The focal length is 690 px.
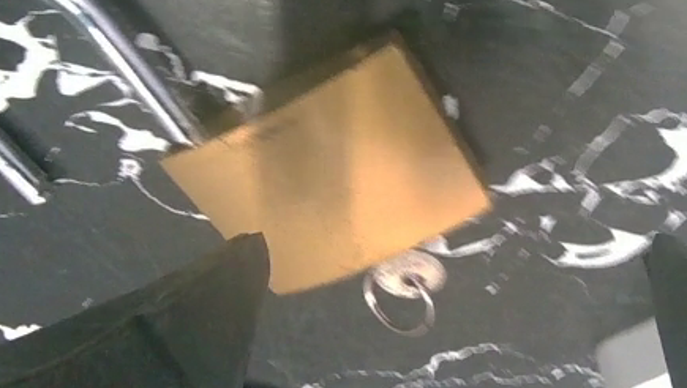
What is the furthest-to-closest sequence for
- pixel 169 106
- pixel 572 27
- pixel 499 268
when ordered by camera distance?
1. pixel 499 268
2. pixel 169 106
3. pixel 572 27

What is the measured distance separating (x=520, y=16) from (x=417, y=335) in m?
0.110

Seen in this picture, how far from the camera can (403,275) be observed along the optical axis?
204 mm

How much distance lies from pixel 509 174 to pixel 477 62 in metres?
0.034

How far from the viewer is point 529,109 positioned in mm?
168

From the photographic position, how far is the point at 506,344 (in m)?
0.218

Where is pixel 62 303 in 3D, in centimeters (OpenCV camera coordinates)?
(-8.3, 3.3, 22.6)

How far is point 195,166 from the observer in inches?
6.77

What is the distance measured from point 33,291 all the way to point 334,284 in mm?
89

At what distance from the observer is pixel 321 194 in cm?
16.9

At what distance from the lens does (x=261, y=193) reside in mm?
172

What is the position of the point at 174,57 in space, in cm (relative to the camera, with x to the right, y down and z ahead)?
(-4.0, -3.3, 17.1)

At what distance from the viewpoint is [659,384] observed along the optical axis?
0.191 m

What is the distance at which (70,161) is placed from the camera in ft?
0.635

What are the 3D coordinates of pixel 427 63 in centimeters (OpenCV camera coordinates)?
(2.0, -3.2, 16.4)

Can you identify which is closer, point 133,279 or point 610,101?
point 610,101

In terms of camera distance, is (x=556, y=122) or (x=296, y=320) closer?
(x=556, y=122)

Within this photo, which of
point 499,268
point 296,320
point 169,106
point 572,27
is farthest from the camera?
point 296,320

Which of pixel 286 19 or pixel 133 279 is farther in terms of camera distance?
pixel 133 279

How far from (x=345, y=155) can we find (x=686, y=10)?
0.286 ft

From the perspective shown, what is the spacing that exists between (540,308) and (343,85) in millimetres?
101

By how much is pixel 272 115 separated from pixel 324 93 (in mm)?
13

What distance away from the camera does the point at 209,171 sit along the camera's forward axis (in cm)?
17.2
